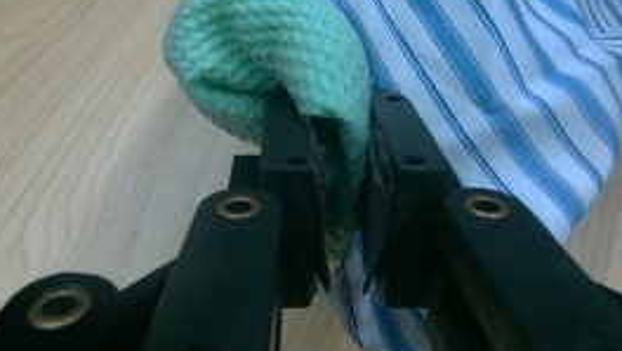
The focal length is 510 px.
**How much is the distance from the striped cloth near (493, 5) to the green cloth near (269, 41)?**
4.9 centimetres

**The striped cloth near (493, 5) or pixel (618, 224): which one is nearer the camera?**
the striped cloth near (493, 5)

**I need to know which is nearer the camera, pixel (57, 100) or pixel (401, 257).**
pixel (401, 257)

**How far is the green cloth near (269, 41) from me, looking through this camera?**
8.7 centimetres

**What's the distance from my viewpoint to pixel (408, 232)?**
7.8 centimetres

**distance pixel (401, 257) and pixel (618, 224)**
14.0 centimetres

